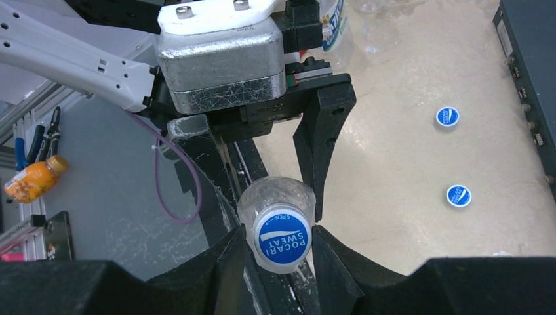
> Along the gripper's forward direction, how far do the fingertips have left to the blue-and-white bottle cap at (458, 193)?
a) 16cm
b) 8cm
a
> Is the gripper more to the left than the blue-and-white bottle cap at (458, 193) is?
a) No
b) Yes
b
